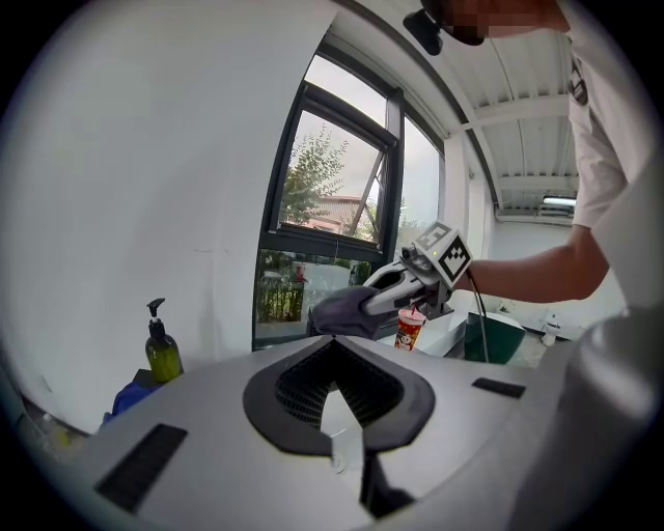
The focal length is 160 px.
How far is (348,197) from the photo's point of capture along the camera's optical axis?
0.888 m

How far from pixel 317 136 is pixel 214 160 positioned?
2.221 feet

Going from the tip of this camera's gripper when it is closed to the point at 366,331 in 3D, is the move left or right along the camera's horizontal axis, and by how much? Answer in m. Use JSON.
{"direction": "right", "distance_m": 0.050}

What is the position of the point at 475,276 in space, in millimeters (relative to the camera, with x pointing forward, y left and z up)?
(230, -265, -28)

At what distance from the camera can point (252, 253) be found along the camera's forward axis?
0.366 m

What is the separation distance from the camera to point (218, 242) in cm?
31.9

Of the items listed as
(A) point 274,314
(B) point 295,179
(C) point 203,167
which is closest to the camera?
(C) point 203,167

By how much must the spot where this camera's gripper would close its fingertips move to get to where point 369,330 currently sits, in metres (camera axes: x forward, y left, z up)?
(0.143, -0.056, -0.065)

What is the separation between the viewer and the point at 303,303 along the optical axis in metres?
0.906

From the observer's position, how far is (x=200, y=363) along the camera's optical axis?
1.007 ft

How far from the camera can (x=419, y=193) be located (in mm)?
1354

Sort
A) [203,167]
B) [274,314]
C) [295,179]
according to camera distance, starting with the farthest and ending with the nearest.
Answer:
1. [274,314]
2. [295,179]
3. [203,167]

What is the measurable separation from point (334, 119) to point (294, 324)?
126.6 cm

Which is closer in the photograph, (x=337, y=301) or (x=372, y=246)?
(x=337, y=301)

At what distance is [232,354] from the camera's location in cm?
35.8

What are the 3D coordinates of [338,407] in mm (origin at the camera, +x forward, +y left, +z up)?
(267, -13, -316)

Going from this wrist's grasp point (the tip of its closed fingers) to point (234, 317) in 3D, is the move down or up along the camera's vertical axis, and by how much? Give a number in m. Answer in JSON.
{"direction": "down", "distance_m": 0.094}

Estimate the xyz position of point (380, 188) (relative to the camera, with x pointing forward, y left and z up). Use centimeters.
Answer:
(98.9, -32.5, 50.3)

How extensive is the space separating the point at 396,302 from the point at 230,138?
51.4 centimetres

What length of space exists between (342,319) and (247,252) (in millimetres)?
285

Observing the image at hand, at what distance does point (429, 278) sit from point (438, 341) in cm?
144.3

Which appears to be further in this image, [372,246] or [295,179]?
[372,246]

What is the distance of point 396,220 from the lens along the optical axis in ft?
3.142

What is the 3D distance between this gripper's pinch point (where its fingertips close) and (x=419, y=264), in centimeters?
18.2

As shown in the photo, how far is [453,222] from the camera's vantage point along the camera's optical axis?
1276 millimetres

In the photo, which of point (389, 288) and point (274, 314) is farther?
point (274, 314)

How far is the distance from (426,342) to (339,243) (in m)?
1.141
